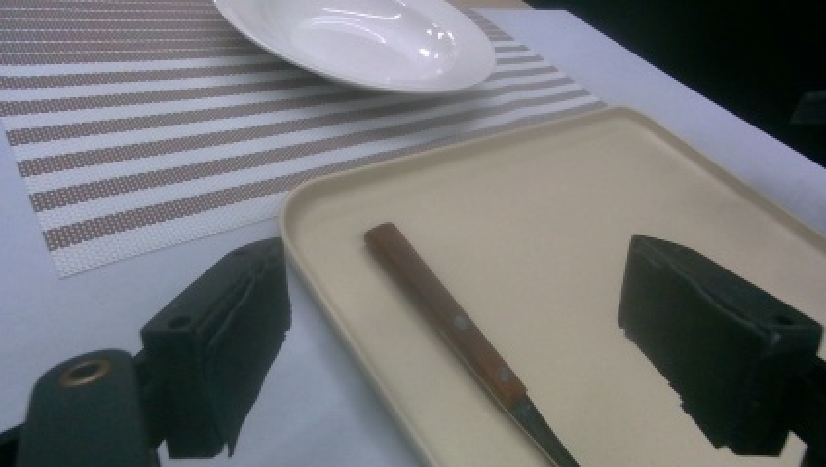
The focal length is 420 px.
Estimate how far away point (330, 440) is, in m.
0.149
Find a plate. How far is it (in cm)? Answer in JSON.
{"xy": [394, 45], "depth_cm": 36.2}
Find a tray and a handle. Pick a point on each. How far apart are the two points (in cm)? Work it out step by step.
Tray: at (517, 207), depth ~ 26.5 cm
Handle: at (388, 244), depth ~ 20.1 cm
Offset in the image plane ~ 8.0 cm
Depth offset = 26.5 - 20.1 = 6.4 cm
Total distance = sqrt(offset in the image plane**2 + depth offset**2) = sqrt(8.0**2 + 6.4**2) = 10.2 cm
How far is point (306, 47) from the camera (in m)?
0.316
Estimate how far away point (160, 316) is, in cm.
6.4
